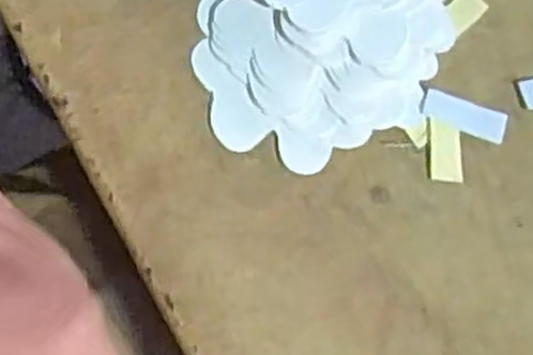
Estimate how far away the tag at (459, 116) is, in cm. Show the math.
Endpoints: (423, 102), (506, 130)
Actual size ≈ 3.0 cm
Size in the image = √((506 - 423)² + (130 - 102)²) = 88 px
Focal length ≈ 820 px
Distance from the camera = focal length × actual size / size in the image = 820 × 3.0 / 88 = 28.0 cm
